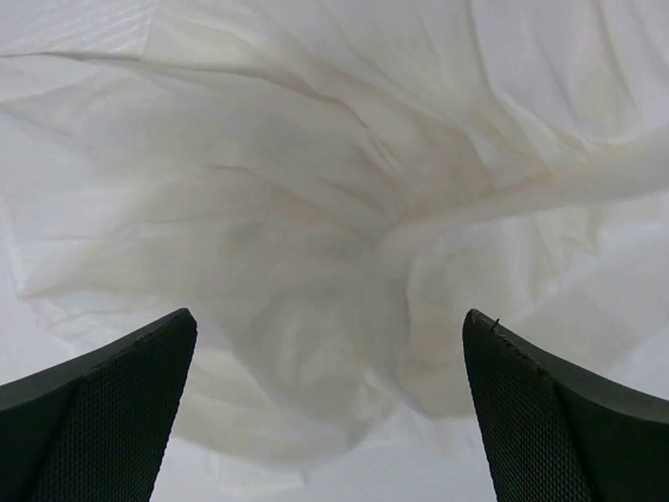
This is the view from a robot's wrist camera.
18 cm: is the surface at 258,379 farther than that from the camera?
Yes.

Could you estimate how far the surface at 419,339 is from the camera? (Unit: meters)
Approximately 0.249 m.

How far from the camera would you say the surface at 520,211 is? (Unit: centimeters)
Approximately 22.3 cm.

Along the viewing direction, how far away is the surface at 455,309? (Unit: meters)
Approximately 0.243 m.

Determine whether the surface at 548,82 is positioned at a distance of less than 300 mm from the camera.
Yes.

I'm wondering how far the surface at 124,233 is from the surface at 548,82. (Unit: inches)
Approximately 7.8 in.

